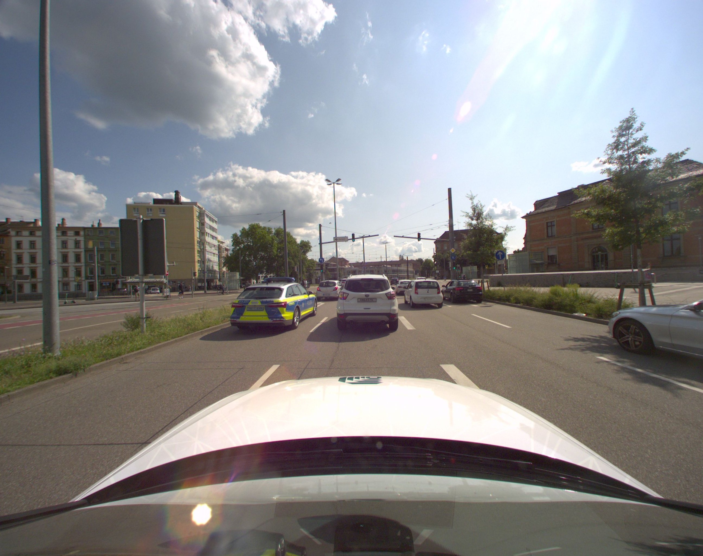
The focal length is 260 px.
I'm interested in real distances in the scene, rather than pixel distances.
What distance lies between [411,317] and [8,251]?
99.4m

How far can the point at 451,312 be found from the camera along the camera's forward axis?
11.3 m

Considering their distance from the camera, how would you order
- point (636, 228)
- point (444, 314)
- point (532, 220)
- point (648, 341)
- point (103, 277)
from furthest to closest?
point (103, 277)
point (532, 220)
point (444, 314)
point (636, 228)
point (648, 341)

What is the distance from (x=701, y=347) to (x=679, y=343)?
30 cm

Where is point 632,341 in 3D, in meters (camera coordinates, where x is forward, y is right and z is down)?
(5.17, 5.43, 1.26)

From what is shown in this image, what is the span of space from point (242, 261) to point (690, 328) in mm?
84010

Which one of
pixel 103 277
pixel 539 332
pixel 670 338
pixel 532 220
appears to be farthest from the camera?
pixel 103 277

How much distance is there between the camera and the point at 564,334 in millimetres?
6736

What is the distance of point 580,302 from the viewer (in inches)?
408

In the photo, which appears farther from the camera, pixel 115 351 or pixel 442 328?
pixel 442 328

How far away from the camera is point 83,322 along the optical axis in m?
11.5

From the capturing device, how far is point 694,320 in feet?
14.0

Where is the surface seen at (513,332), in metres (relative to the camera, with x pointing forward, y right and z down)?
(7.18, 4.30, 1.51)

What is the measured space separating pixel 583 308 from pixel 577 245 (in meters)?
37.0

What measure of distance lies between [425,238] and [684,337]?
24.0 metres

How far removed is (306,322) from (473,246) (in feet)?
48.4

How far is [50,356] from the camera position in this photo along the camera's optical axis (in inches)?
196

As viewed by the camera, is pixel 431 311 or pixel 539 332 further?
pixel 431 311

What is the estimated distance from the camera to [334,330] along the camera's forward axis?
25.6 feet

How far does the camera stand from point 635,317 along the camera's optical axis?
5133 millimetres

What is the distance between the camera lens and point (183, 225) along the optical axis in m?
69.9

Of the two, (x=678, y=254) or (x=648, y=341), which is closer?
(x=648, y=341)

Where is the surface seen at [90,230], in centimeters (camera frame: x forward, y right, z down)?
(6579, -6638, -1122)
